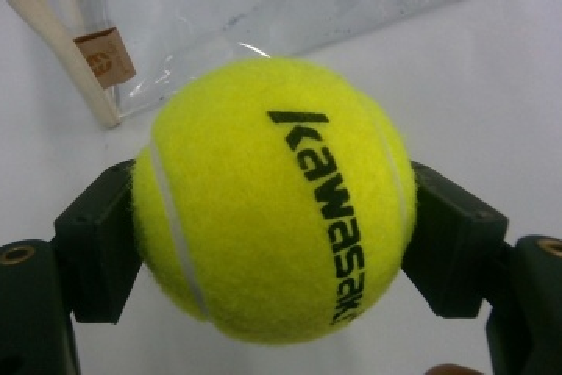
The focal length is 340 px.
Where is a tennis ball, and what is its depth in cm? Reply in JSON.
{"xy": [273, 185], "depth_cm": 6.0}
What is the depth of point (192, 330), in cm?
16.2
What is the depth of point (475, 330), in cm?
15.4
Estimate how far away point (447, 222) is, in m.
0.076
